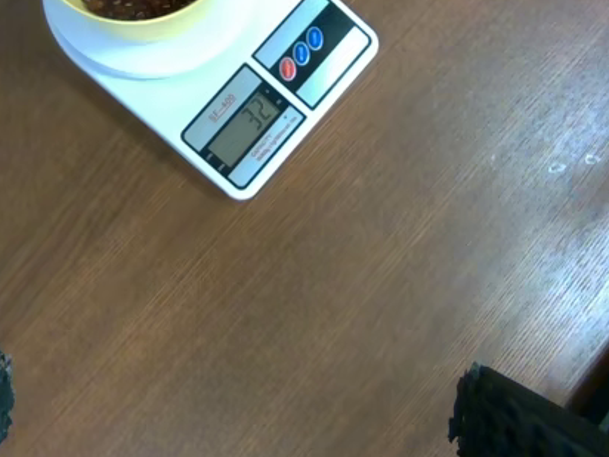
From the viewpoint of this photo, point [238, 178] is 12.3 in away.
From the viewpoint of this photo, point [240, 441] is 12.2 in away.
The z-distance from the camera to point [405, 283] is 13.3 in.
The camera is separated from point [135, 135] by 12.7 in.
